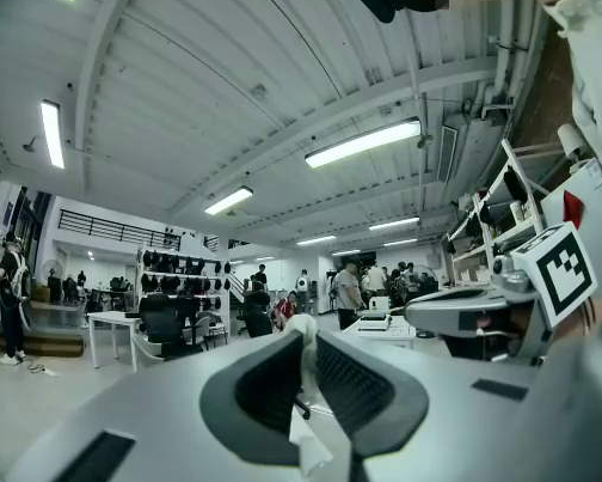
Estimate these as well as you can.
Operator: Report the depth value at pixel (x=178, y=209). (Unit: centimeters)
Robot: 324.5 centimeters
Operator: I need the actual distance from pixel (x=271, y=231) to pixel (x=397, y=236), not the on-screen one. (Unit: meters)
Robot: 3.173 meters
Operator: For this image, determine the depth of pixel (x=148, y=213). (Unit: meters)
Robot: 3.207 meters
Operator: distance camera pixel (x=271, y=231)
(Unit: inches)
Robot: 176.3 inches
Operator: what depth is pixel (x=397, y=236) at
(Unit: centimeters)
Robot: 420.2 centimeters
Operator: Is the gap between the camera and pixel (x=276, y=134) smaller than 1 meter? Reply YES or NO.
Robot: NO
